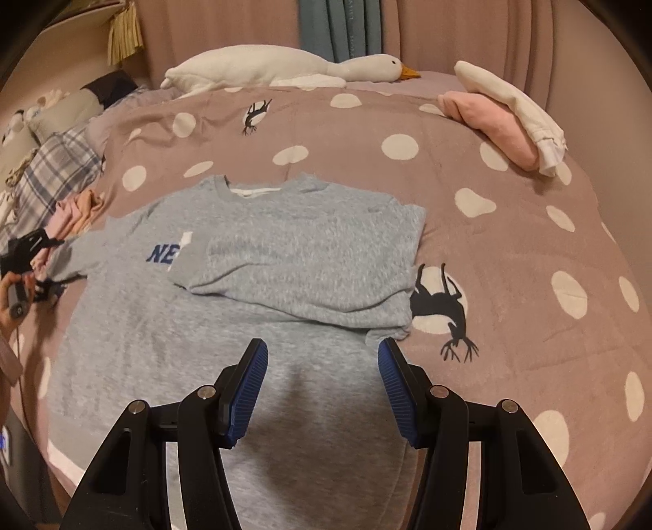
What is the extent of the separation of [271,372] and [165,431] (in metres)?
0.114

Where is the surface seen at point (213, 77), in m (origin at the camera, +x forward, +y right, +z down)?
(0.478, -0.315, -0.566)

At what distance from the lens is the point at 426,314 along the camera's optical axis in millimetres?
208

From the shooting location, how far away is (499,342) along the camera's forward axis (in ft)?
0.593

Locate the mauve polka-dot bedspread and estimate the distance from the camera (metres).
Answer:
(509, 253), 0.242 metres

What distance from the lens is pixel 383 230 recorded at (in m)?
0.257

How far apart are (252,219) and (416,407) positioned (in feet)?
0.943

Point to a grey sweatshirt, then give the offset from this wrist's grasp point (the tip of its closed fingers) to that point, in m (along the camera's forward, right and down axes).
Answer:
[261, 261], offset (0.120, -0.067, -0.055)

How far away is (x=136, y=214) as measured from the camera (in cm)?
35.1

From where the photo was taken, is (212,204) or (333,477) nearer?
(333,477)

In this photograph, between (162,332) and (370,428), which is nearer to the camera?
(370,428)

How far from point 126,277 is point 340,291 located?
27.9 cm

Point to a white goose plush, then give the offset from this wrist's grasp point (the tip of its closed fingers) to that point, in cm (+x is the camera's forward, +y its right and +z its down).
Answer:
(285, 67), offset (39.3, -11.8, -64.5)

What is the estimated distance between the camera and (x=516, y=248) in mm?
246

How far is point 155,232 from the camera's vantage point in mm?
309

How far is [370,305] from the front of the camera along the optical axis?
19.4 cm

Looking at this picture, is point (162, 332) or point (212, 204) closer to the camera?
point (162, 332)

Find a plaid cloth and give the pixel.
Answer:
[53,171]

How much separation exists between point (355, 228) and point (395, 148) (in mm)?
238

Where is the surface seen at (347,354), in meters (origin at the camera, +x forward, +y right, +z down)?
(0.177, 0.016, 0.054)

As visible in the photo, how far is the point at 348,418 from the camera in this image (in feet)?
0.492
